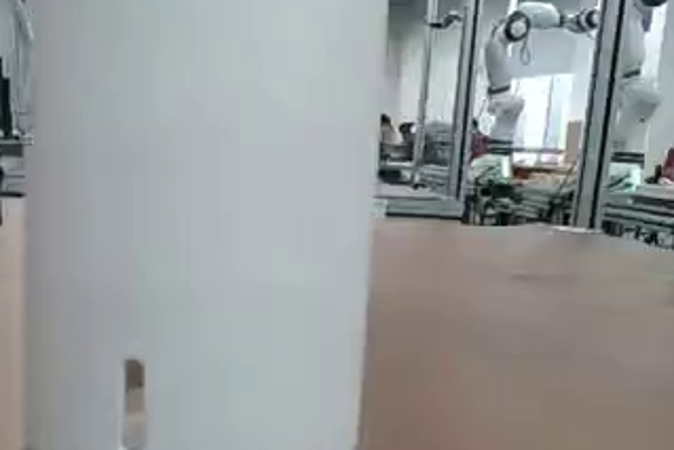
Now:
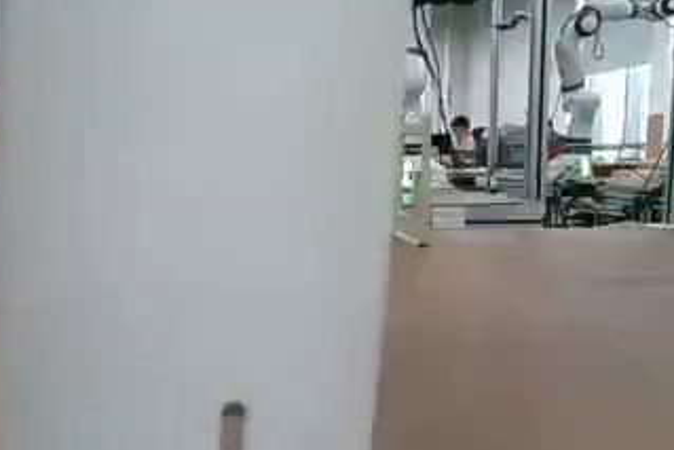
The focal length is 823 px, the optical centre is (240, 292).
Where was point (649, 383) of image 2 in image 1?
[542, 372]
